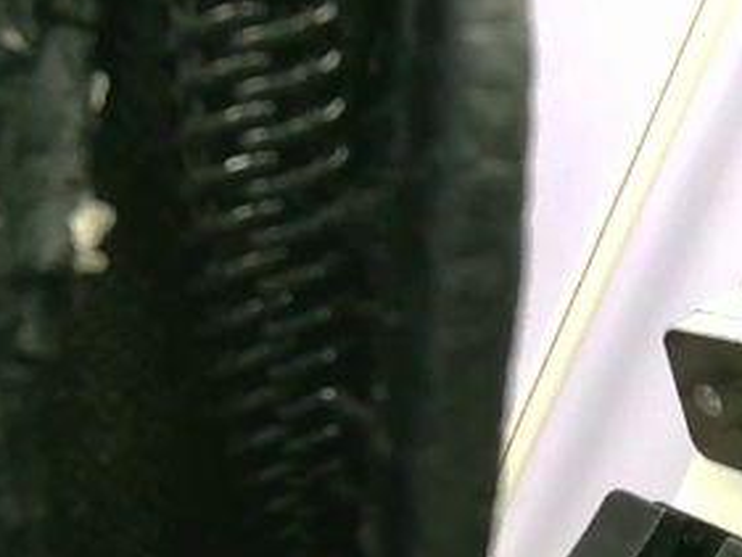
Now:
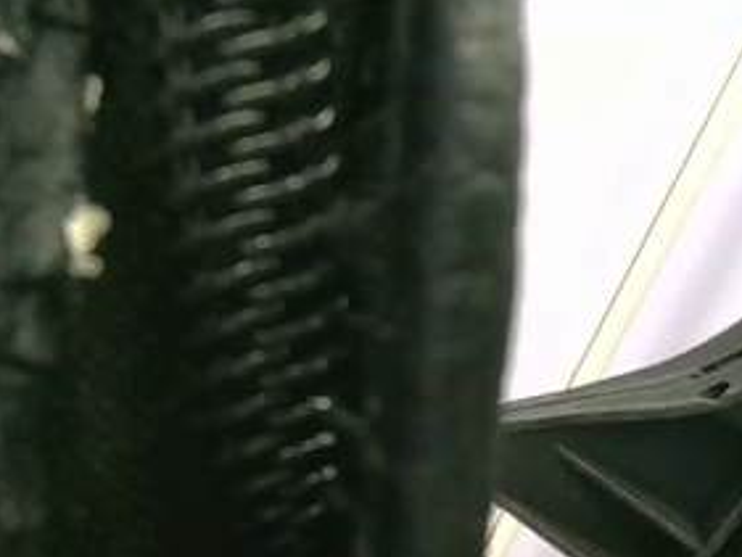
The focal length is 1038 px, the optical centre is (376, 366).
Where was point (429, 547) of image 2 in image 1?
on the gripper
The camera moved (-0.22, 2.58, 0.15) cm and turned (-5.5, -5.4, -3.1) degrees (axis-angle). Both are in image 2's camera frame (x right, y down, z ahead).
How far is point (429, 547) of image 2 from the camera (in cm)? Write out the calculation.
Match in image 1: it moves with the camera, so can't triangulate
Depth ≈ 6.7 cm
